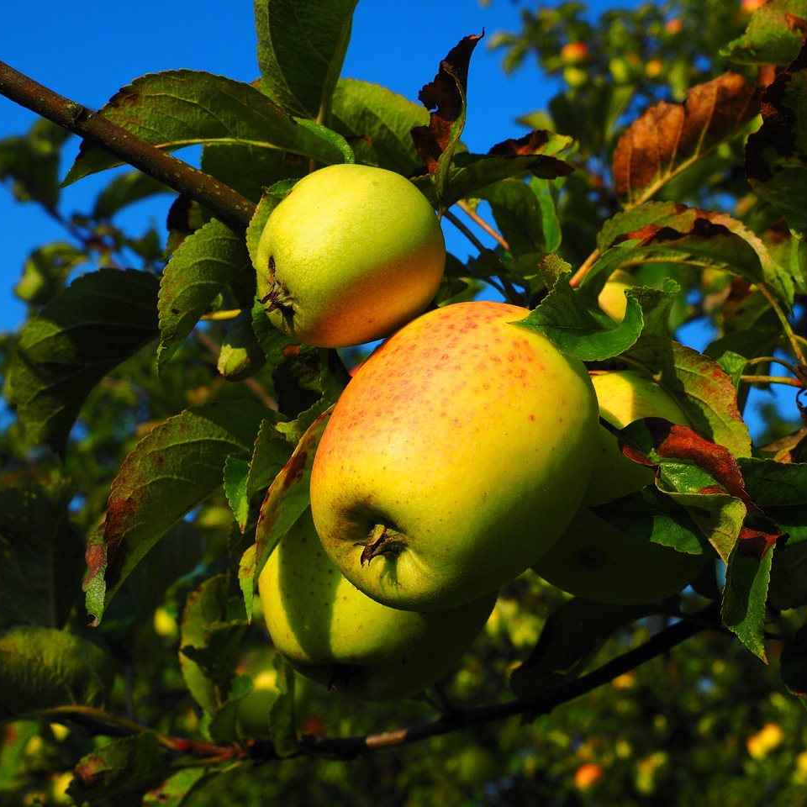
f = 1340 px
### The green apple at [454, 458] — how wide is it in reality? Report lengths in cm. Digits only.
7

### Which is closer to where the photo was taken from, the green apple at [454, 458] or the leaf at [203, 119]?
green apple

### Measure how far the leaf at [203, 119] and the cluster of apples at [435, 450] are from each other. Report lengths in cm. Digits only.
12

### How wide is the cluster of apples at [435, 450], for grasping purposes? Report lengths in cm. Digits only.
11

